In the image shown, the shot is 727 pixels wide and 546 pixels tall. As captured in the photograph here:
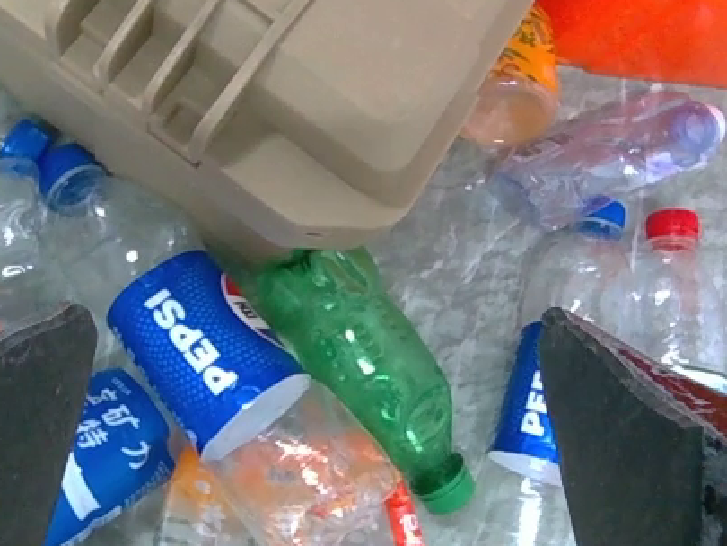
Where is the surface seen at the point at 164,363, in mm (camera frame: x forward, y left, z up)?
(330, 85, -38)

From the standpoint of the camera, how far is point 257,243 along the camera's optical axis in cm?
35.3

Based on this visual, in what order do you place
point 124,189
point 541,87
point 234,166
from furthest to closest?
point 541,87
point 124,189
point 234,166

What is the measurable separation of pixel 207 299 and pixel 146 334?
0.099 ft

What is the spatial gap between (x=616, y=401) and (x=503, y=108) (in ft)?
1.177

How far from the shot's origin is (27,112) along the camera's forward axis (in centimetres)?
38.6

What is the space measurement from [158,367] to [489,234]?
9.31 inches

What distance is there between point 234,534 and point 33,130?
0.219 m

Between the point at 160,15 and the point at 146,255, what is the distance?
185mm

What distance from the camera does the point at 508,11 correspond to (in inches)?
10.89

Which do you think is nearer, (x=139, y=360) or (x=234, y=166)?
(x=234, y=166)

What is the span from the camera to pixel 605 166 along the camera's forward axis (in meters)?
0.471

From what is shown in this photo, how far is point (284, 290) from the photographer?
0.378 metres

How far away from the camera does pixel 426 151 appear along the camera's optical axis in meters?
0.252

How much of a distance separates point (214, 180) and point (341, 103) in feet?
0.177

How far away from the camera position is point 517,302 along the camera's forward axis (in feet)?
1.588

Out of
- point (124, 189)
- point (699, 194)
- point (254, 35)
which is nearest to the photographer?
point (254, 35)

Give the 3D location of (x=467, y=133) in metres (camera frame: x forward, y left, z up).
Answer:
(0.465, -0.063, 0.084)

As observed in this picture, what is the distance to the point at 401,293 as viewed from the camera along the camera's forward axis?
1.512 feet

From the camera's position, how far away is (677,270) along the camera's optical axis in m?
0.502

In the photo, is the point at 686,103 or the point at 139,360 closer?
the point at 139,360

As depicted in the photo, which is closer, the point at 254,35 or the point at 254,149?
the point at 254,35

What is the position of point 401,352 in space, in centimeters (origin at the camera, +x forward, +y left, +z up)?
(39.2, -1.9, -3.9)
